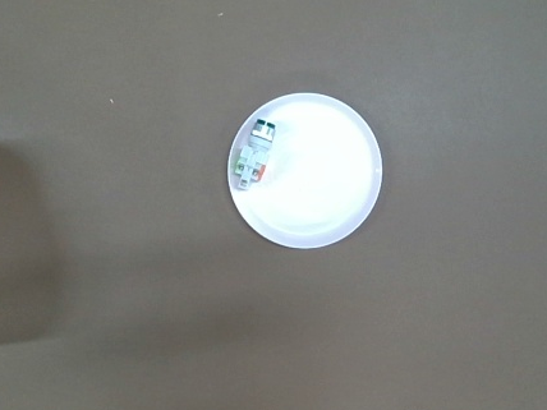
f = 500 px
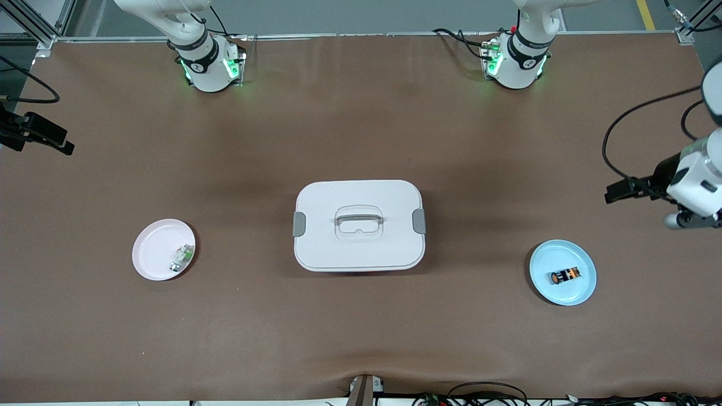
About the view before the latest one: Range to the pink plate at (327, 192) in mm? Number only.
608
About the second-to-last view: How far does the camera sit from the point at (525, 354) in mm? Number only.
611
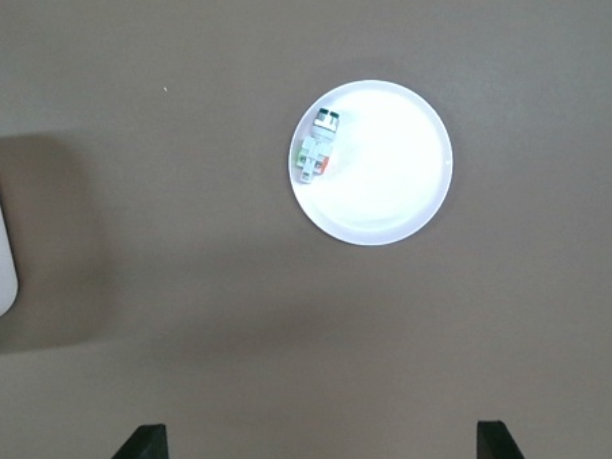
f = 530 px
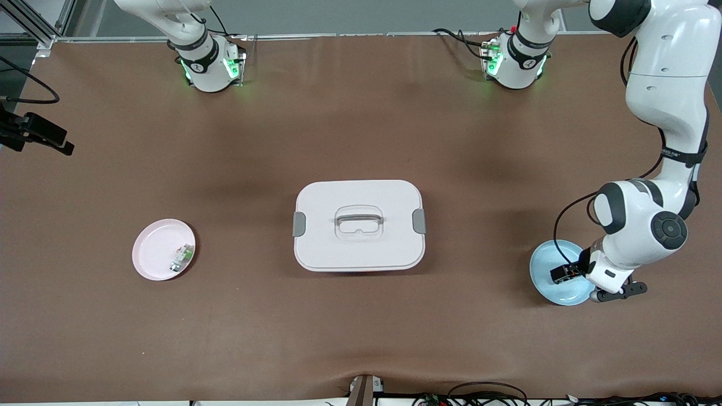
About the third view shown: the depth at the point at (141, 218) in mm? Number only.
643
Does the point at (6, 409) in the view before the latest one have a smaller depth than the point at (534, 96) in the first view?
no
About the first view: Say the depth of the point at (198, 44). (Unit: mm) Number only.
608
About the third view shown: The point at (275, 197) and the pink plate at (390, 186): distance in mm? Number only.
135
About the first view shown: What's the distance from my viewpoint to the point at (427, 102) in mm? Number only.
598
